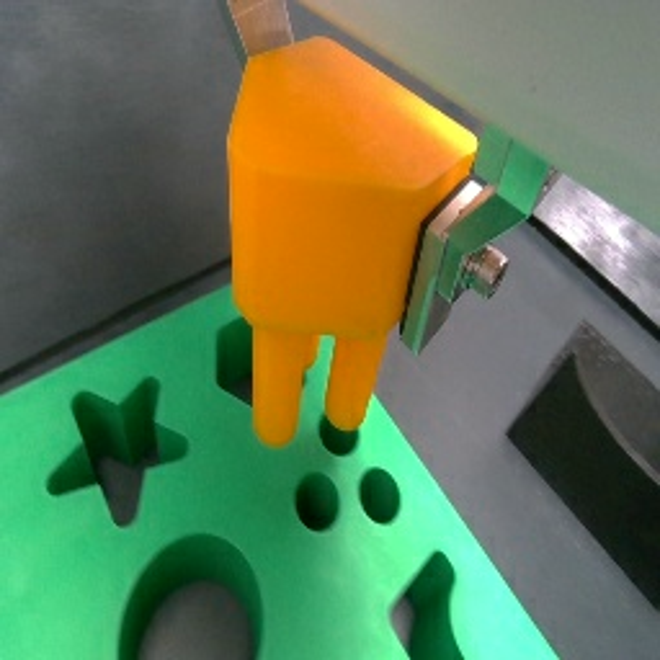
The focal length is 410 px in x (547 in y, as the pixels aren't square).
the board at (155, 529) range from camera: 16.7 centimetres
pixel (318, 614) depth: 16.5 centimetres
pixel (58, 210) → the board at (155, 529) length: 16.6 centimetres
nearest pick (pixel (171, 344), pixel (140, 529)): pixel (140, 529)
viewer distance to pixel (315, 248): 10.8 centimetres
